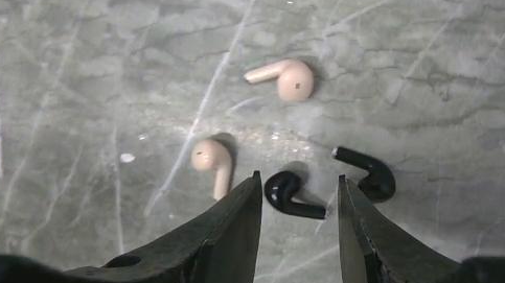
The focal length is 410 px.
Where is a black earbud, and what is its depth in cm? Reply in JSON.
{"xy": [379, 186], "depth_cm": 17.5}
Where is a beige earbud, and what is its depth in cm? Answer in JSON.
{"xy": [295, 76], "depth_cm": 17.4}
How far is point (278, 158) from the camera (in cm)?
19.4
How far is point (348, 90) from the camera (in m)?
0.179
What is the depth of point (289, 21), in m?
0.178
